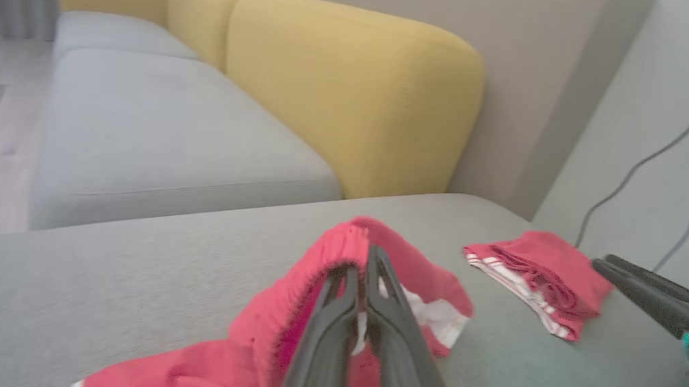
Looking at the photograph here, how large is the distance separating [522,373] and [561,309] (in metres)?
0.133

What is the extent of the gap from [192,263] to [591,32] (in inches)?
33.88

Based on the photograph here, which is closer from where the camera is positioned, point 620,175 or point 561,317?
point 561,317

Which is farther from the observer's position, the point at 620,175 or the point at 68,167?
the point at 620,175

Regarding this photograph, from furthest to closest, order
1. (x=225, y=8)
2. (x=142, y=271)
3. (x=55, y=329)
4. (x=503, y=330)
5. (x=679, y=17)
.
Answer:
(x=225, y=8)
(x=679, y=17)
(x=503, y=330)
(x=142, y=271)
(x=55, y=329)

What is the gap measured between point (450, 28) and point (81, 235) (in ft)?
3.158

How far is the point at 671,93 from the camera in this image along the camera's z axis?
2.472 ft

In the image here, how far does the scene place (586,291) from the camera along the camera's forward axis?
16.83 inches

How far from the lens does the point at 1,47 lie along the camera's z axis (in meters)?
2.391

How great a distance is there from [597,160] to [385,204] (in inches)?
27.30

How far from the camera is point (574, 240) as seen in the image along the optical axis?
3.075 feet

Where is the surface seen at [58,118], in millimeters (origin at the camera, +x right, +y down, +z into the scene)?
(-602, -159, 720)

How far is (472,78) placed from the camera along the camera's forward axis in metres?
0.795

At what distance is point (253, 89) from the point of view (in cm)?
130.9

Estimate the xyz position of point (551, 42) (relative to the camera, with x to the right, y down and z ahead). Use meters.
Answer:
(0.464, -0.339, 0.742)

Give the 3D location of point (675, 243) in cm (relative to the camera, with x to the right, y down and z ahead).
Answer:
(82.7, 12.0, 75.1)

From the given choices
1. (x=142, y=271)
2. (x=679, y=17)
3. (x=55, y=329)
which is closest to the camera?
(x=55, y=329)

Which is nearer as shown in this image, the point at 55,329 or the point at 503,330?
the point at 55,329

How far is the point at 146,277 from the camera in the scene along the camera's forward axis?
1.100ft

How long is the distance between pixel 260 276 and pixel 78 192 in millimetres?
371

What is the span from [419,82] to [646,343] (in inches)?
23.72

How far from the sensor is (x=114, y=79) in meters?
0.961

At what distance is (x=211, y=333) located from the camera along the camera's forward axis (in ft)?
0.948
